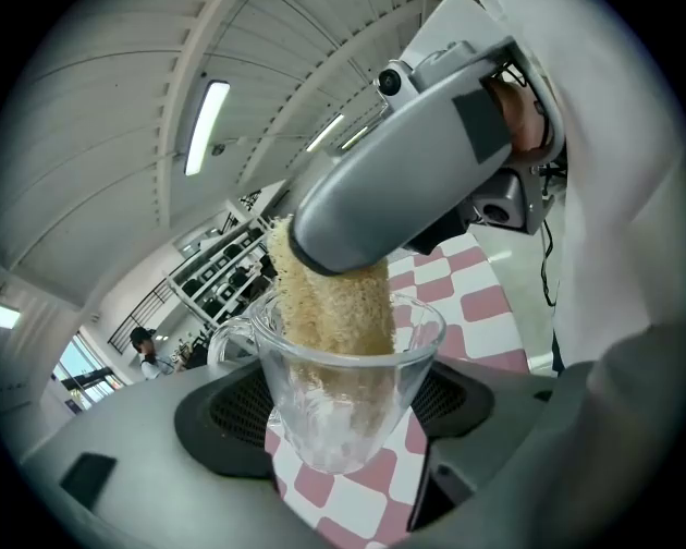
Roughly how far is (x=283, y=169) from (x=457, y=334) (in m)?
5.424

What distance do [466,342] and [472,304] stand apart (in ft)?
0.248

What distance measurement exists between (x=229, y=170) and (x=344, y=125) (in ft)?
12.207

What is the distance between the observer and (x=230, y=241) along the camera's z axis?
2.745m

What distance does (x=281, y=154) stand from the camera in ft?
10.878

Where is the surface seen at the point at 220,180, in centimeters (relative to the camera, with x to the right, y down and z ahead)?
(-237.0, -182.6, 249.7)

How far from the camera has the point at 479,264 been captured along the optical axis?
0.295 m

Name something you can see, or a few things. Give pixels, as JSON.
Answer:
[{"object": "straw-coloured loofah scrubber", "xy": [333, 306]}, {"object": "glass cup", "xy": [347, 432]}, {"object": "handle", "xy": [225, 342]}]

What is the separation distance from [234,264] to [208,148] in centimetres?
182.8

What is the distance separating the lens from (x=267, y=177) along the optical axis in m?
3.753

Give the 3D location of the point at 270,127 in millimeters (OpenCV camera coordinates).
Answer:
(-1255, -2546, 2156)

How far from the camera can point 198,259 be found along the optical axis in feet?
6.621

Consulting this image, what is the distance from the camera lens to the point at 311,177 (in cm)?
482.1

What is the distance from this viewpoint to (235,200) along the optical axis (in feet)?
9.968

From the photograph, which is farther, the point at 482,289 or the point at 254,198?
the point at 254,198

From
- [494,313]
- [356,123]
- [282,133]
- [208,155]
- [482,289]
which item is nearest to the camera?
[494,313]

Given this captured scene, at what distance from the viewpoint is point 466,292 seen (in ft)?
0.911

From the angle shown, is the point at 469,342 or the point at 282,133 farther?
the point at 282,133
